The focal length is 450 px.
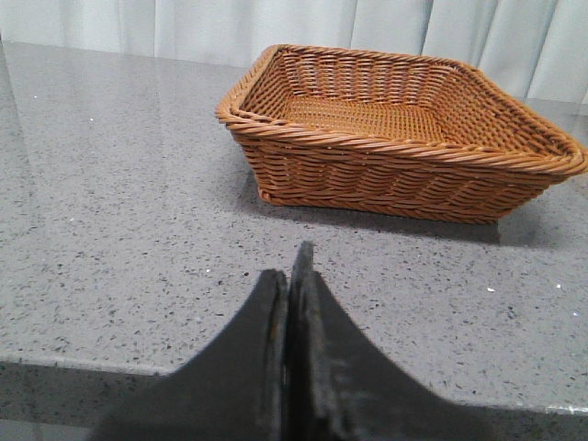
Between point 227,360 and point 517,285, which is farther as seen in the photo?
point 517,285

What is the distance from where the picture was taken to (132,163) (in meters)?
0.364

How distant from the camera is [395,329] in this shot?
0.220 m

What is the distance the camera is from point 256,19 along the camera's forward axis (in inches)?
28.45

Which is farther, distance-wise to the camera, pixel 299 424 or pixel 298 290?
pixel 298 290

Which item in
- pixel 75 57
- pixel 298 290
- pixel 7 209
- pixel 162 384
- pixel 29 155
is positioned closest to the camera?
pixel 162 384

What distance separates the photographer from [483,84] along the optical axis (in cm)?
46.0

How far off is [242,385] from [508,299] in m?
0.226

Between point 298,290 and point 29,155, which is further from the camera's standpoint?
point 29,155

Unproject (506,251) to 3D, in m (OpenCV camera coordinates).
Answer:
(0.139, 0.034, 0.297)

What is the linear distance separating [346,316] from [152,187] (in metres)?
0.265

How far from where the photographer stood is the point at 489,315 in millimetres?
237

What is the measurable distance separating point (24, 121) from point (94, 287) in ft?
0.912

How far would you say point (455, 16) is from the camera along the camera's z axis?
27.41 inches

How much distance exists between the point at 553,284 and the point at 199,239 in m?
0.212

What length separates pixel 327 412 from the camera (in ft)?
0.200

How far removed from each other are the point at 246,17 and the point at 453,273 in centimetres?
58.8

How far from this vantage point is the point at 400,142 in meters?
0.266

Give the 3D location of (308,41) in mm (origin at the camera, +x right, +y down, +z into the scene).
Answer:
(22, -258, 736)

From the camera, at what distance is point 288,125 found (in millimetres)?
270

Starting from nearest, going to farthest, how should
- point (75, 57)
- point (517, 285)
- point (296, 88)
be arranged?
point (517, 285), point (296, 88), point (75, 57)

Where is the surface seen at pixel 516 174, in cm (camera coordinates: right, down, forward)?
(13.3, -1.6, 27.2)

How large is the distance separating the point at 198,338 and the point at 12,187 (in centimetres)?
19.8
